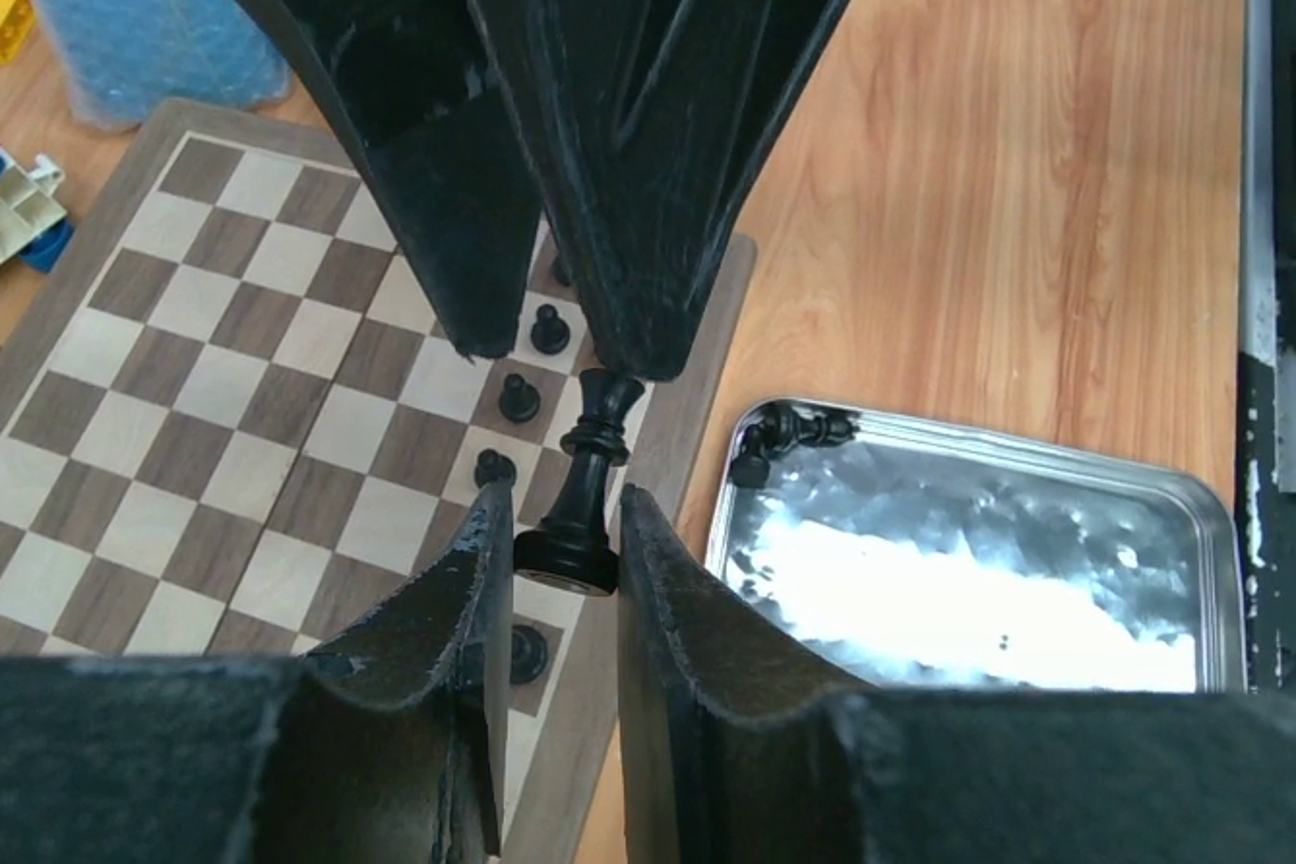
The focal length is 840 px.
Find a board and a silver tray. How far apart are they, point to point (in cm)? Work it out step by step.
Board: at (196, 485), depth ≈ 31.9 cm
Silver tray: at (965, 555), depth ≈ 31.6 cm
Offset in the image plane ≈ 29.4 cm
Depth offset = 31.9 - 31.6 = 0.3 cm
Straight-line distance = √(offset in the image plane² + depth offset²) = √(29.4² + 0.3²) = 29.4 cm
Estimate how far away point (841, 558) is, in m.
0.318
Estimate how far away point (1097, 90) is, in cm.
39.6
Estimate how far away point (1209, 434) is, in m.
0.330
